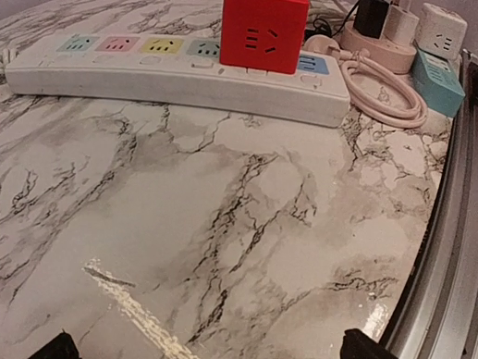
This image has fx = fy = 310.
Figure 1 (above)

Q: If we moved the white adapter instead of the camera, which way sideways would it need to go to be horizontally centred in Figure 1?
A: Left.
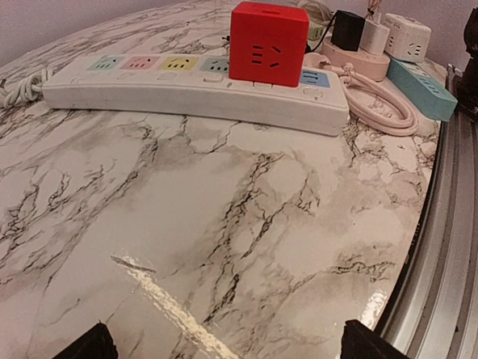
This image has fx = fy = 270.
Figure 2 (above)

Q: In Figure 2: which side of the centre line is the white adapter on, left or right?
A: Right.
